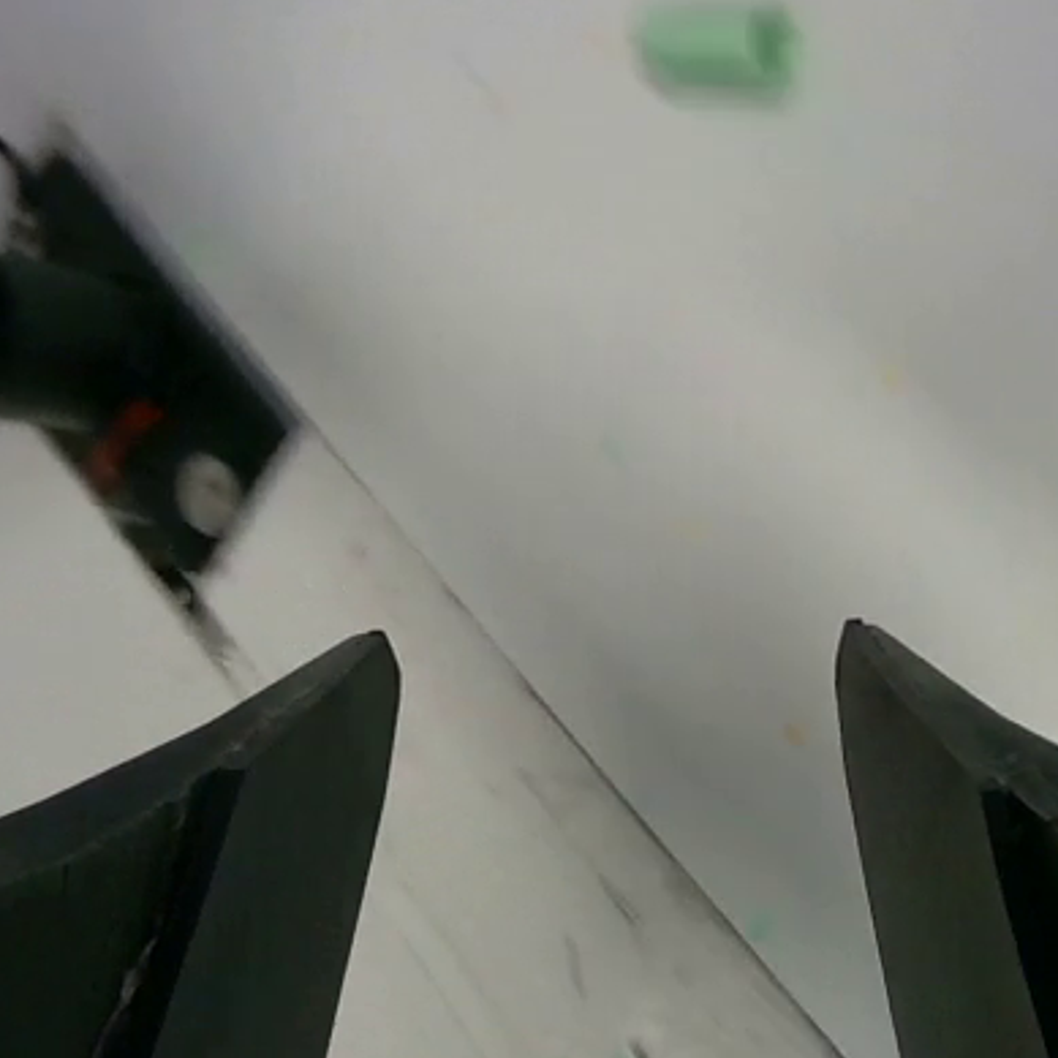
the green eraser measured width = 2.4 cm.
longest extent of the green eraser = 4.5 cm.
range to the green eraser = 28.2 cm.
